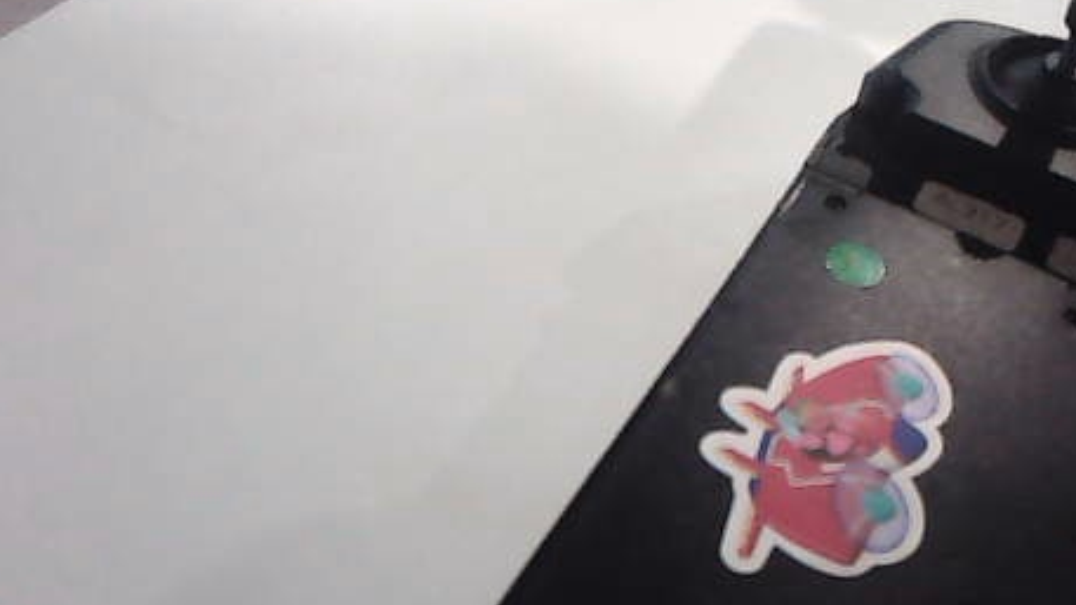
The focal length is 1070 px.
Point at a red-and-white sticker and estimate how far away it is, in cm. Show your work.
Position in the image: (829, 450)
Endpoints: (707, 459), (935, 459)
Size in the image = 935 − 707 = 228 px
Physical size ≈ 3.5 cm
Distance = focal length × physical size ÷ size in the image = 1070 × 3.5 ÷ 228 = 16.4 cm
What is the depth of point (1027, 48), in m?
0.211
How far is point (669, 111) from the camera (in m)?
0.245
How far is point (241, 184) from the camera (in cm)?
20.5
